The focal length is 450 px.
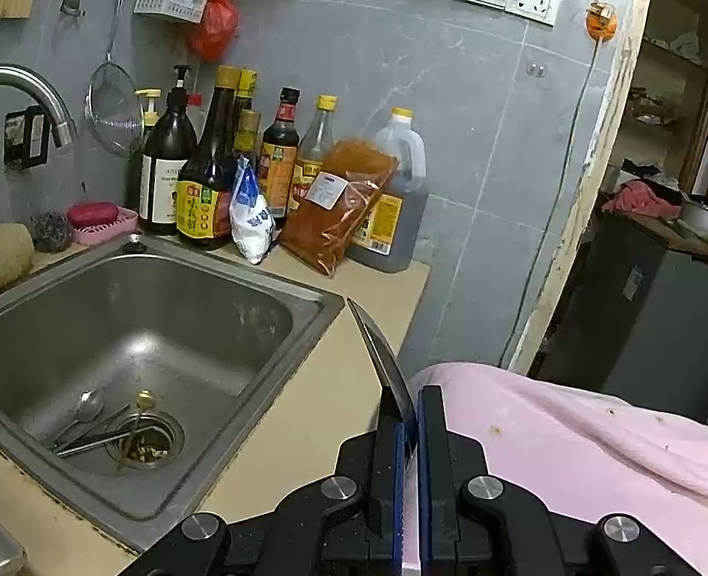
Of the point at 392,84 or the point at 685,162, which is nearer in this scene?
the point at 392,84

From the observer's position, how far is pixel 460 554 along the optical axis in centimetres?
6.6

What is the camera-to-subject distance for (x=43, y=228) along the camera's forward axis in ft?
1.659

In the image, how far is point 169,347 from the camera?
24.79 inches

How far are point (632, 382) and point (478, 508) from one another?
1.337 meters

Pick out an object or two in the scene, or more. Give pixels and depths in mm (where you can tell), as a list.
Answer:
- pink cloth [620, 462]: 355 mm
- knife [382, 358]
- sink [287, 319]: 542 mm
- oil jug [394, 195]: 653 mm

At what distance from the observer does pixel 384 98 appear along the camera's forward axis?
2.291 ft

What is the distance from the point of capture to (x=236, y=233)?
629 millimetres

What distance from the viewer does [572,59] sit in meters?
0.592

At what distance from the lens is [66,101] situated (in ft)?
1.633

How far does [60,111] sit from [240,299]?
1.132 ft

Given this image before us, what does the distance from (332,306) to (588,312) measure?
3.813ft

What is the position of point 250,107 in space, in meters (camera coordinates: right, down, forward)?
(-0.187, -0.313, 0.723)

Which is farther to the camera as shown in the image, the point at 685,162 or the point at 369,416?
the point at 685,162

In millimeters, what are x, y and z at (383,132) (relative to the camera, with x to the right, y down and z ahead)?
(42, -242, 662)

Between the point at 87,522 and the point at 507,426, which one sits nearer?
the point at 87,522

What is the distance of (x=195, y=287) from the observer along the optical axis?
0.597 metres

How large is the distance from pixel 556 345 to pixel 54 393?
1.645 meters
